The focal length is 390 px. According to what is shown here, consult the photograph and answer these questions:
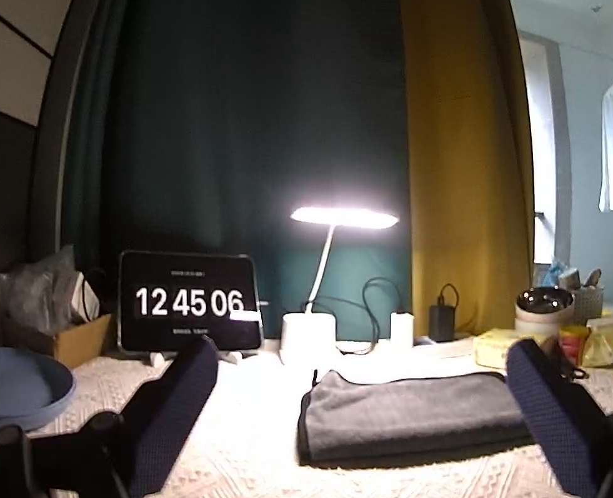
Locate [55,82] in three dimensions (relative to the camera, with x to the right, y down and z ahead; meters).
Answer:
(-0.504, -0.314, 0.579)

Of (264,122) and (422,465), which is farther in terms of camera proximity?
(264,122)

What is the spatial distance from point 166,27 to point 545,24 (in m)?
2.682

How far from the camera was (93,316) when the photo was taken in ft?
1.838

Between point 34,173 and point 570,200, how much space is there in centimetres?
278.2

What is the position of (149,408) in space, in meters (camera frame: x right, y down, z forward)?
(-0.038, 0.037, 0.079)

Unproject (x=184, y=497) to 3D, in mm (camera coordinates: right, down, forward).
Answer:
(-109, 205, 259)

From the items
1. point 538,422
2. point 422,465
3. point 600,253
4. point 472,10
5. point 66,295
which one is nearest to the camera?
point 538,422

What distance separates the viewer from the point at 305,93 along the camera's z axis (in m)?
0.681

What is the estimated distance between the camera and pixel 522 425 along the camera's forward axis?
335 mm

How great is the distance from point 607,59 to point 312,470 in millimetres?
2944

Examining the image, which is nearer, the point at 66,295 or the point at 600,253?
the point at 66,295

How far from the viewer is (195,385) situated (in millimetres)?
97

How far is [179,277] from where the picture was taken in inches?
25.68

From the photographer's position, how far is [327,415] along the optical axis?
0.414m

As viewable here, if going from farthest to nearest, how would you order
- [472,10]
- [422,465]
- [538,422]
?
[472,10] → [422,465] → [538,422]

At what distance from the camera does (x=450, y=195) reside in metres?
0.706

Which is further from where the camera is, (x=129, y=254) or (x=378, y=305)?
(x=378, y=305)

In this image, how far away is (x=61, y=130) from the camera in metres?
0.590

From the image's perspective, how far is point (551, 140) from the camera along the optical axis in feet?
7.001

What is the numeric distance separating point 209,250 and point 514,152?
0.634m

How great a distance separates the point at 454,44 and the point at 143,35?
64.1cm

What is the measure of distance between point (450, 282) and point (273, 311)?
1.163 feet
